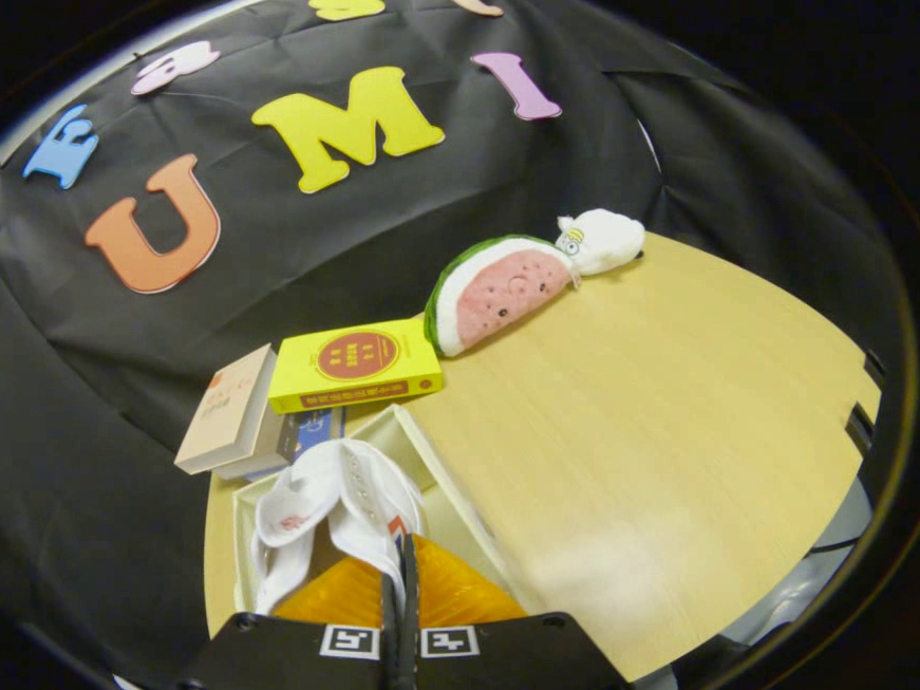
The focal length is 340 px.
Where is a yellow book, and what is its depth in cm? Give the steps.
Location: (365, 362)
Endpoints: (272, 377), (435, 353)
Span in the image = √((435 − 272)² + (377 − 353)²) = 165 px
Actual span ≈ 26.5 cm
Depth = focal length × actual span ÷ span in the image = 340 × 26.5 ÷ 165 = 54.6 cm
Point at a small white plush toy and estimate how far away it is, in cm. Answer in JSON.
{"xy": [600, 241], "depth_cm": 49.4}
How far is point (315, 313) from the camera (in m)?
0.733
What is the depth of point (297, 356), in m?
0.550
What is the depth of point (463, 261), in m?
0.508
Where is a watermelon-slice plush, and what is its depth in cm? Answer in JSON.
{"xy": [511, 273], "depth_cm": 49.5}
